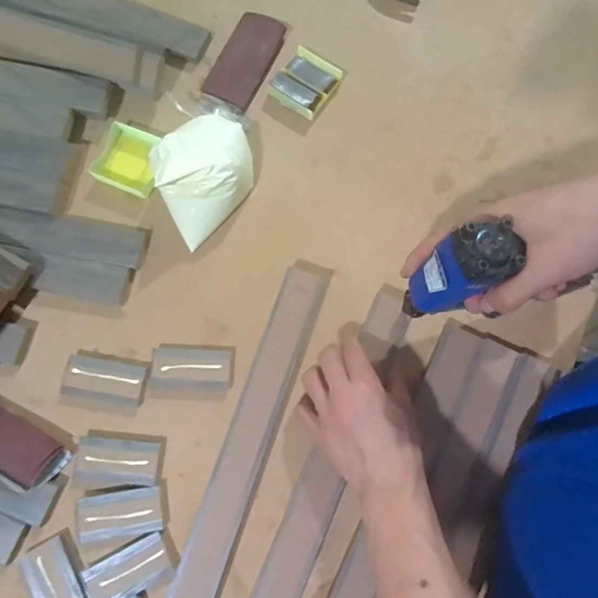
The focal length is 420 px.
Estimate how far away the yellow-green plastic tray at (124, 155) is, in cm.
47.0
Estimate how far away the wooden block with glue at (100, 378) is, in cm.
43.2
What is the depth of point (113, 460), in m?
0.411
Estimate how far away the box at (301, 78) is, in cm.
48.8
